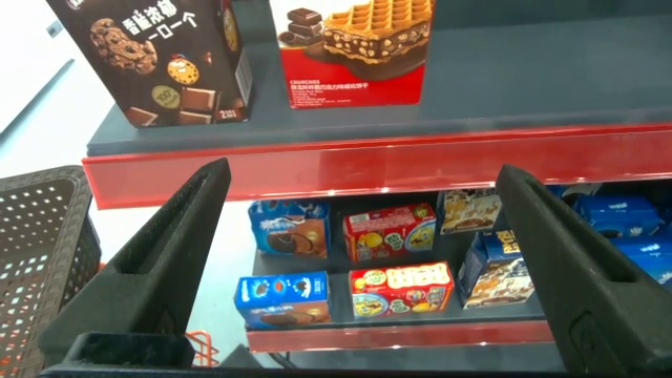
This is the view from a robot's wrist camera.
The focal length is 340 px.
nearer to lens (the surface at [352, 17] / the surface at [156, 261]): surface at [156, 261]
less depth (the surface at [349, 171] vs the surface at [301, 24]): surface at [301, 24]
the surface at [180, 167] vs the surface at [269, 284] nearer camera: surface at [180, 167]
